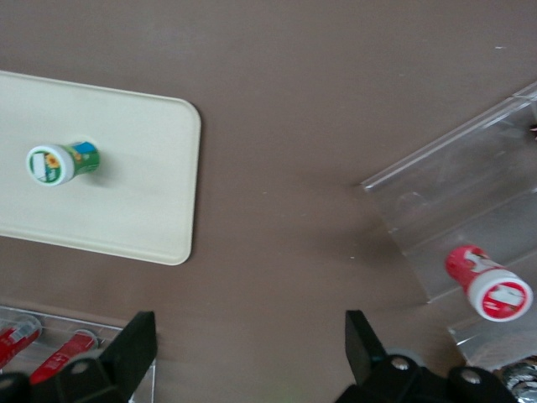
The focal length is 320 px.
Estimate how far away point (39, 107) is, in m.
0.485
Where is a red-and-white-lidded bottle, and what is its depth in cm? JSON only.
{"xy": [492, 285], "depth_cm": 33.0}
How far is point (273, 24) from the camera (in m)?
0.429
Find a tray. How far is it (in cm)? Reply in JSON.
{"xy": [142, 202], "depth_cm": 51.7}
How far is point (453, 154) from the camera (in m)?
0.459
